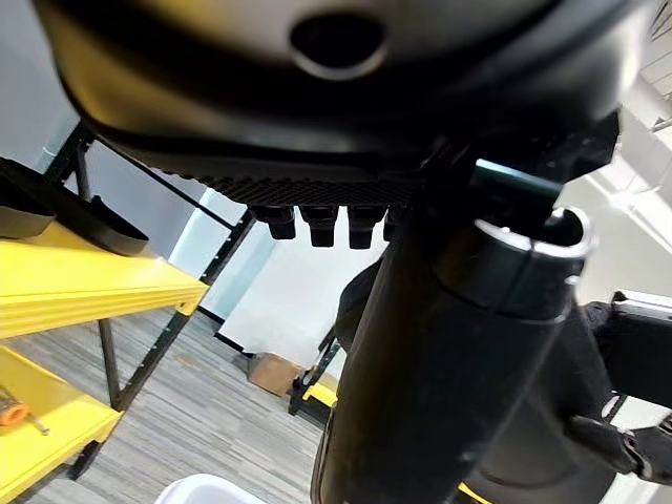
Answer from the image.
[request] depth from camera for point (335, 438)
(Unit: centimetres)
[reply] 9.5cm
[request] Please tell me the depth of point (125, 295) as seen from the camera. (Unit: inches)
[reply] 20.2in
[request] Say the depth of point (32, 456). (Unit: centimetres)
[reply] 55.8cm
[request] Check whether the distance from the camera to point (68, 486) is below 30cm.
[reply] no
